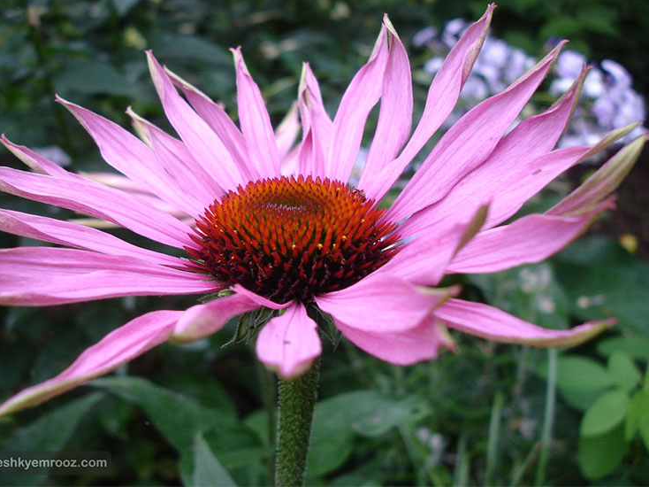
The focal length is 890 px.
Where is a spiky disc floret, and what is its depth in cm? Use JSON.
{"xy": [293, 238], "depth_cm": 13.7}
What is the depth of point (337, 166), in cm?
15.8
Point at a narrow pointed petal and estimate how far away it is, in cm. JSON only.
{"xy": [73, 287], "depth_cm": 11.9}
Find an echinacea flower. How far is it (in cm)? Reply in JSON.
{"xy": [295, 218], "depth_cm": 13.9}
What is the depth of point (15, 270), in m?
0.12
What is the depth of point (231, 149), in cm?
16.0
